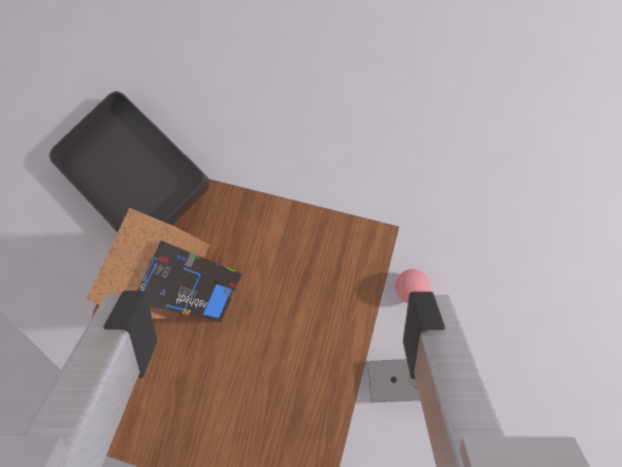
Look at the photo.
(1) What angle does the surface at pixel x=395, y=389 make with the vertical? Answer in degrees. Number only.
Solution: 89
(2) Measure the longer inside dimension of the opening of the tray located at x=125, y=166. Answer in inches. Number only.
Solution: 6.7
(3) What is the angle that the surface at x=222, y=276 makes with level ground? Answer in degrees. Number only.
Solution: 69
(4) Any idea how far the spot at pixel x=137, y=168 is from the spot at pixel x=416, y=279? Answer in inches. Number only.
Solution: 14.6
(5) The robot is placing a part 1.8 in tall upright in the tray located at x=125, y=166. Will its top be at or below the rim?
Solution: No.
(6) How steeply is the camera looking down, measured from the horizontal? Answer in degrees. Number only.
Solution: 79
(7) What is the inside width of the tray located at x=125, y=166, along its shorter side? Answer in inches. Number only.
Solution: 4.7
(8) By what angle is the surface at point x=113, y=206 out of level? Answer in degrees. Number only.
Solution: 0
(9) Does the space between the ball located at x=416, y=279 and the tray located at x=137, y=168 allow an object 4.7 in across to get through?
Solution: Yes.
